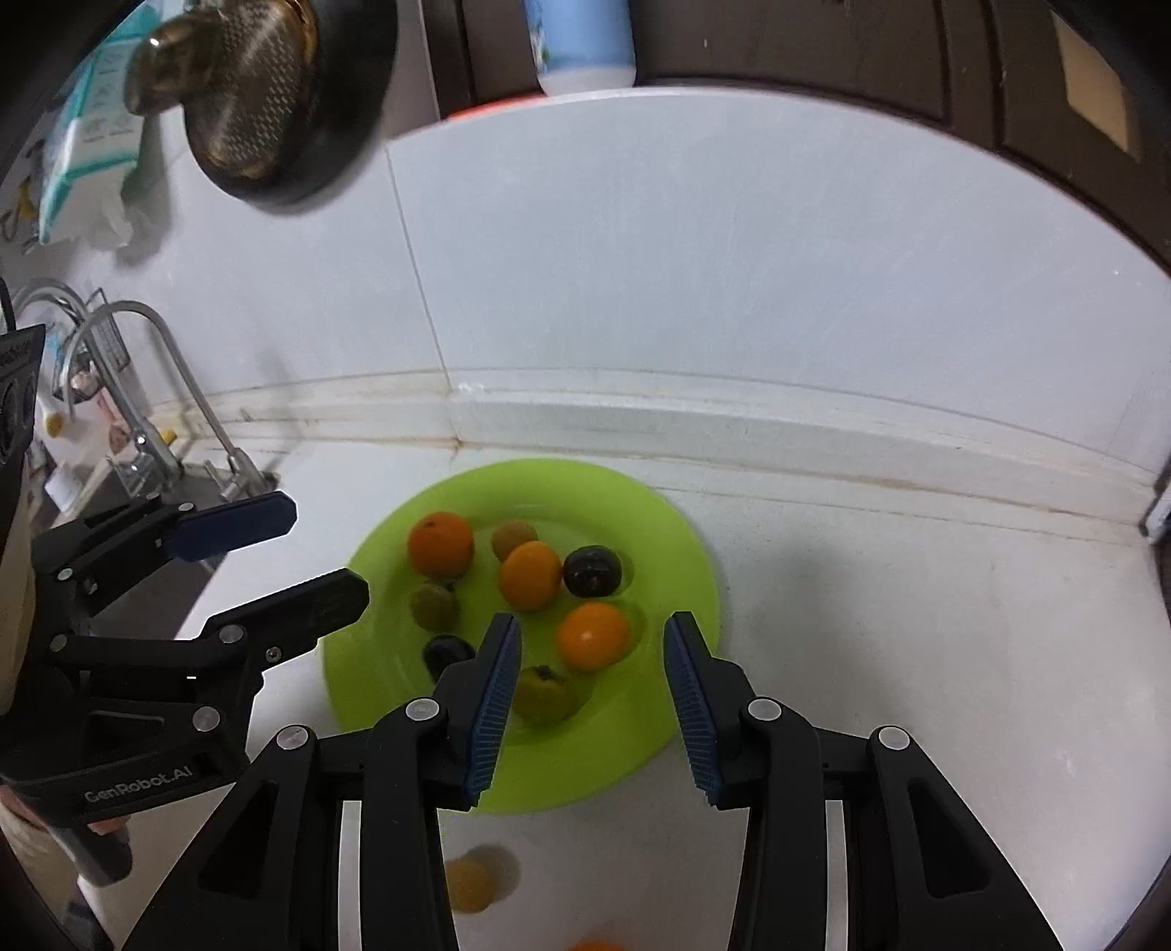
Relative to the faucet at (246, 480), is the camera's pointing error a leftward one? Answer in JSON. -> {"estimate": "no"}
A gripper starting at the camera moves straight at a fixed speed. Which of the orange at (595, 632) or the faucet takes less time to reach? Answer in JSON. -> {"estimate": "the orange"}
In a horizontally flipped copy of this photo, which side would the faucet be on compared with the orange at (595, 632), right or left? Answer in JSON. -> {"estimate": "right"}
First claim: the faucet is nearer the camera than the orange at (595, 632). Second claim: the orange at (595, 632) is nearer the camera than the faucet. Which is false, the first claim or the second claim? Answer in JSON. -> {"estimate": "the first claim"}
